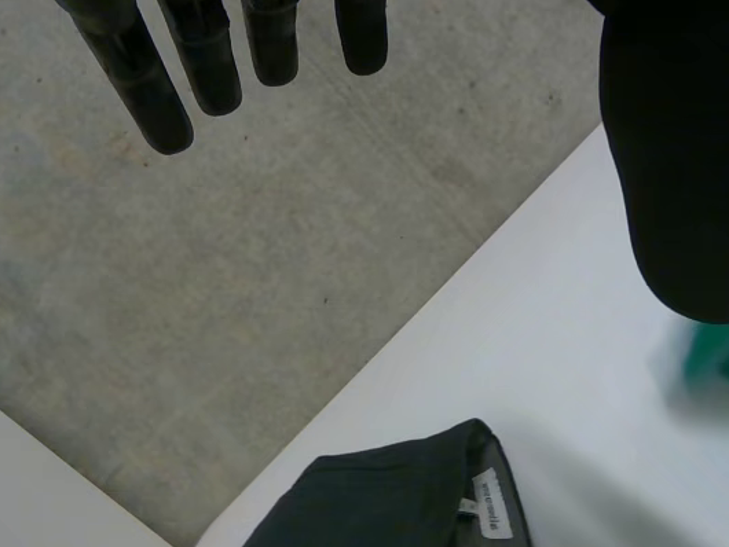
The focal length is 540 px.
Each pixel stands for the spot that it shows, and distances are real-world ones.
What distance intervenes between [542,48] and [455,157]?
0.198 meters

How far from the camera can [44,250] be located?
0.636m

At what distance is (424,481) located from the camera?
1.126 ft

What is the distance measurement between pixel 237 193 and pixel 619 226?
437 millimetres

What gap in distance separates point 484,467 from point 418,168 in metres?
0.443

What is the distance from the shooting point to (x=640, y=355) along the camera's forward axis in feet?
1.147

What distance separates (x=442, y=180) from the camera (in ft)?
2.376

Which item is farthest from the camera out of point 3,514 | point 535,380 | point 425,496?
point 3,514

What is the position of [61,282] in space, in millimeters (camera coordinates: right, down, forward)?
(-359, 10, 643)

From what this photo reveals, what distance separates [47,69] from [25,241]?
0.200 m

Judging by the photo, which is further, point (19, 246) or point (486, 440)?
point (19, 246)

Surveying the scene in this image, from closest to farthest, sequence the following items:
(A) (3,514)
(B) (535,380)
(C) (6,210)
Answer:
(B) (535,380), (A) (3,514), (C) (6,210)

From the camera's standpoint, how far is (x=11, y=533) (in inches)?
20.30

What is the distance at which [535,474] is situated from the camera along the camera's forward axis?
1.115 feet

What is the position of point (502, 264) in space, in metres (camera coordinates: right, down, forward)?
(0.163, -0.011, 0.634)

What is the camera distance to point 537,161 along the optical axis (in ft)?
2.458

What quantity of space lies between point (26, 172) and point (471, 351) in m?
0.539

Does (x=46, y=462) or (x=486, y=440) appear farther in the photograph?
(x=46, y=462)

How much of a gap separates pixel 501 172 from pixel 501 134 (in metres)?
0.053

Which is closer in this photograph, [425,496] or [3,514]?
[425,496]

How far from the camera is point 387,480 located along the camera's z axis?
369 mm

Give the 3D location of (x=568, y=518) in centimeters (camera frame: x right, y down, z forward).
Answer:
(11.3, 13.6, 29.8)

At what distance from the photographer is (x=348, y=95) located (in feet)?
2.255
